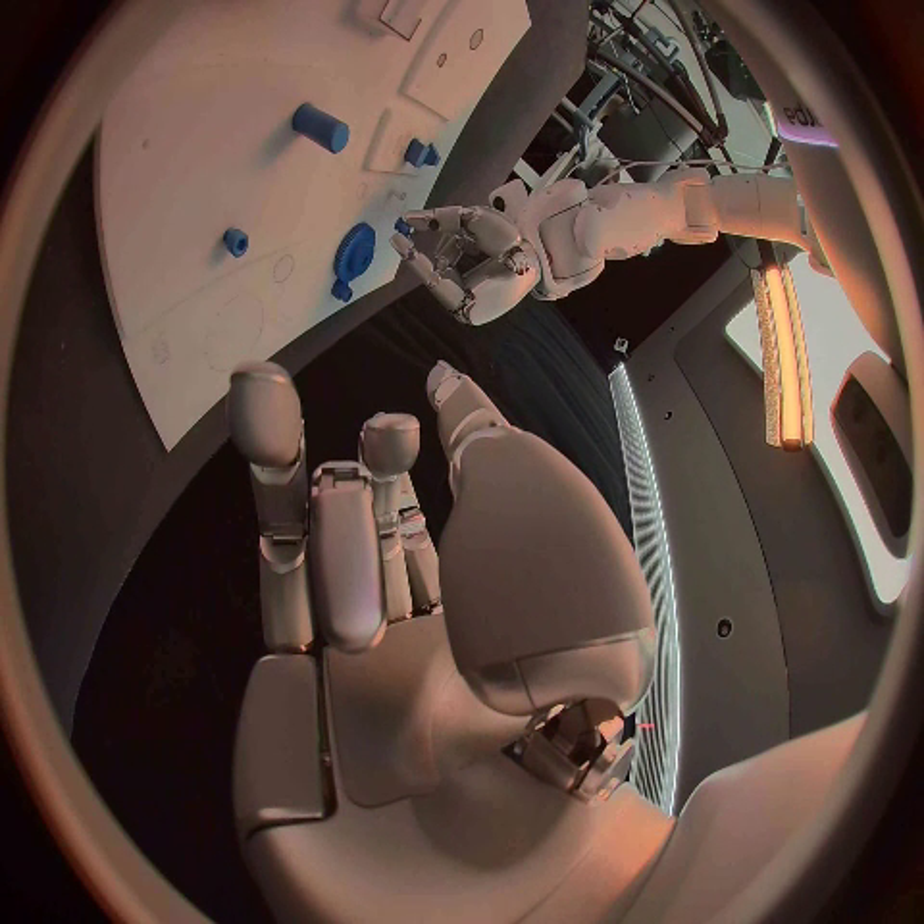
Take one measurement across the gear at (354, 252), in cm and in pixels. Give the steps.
True size ≈ 7.7 cm
Endpoints: (334, 295), (368, 226)
Size in pixels = √((368 - 334)² + (295 - 226)²) = 77 px
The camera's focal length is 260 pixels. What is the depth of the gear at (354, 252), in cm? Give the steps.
Depth = focal length × true size / size in pixels = 260 × 7.7 / 77 = 26.0 cm
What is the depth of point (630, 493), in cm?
205.1
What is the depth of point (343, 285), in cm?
26.7
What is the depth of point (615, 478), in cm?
188.5
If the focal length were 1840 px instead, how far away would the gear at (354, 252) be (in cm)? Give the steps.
Depth = focal length × true size / size in pixels = 1840 × 7.7 / 77 = 184.0 cm
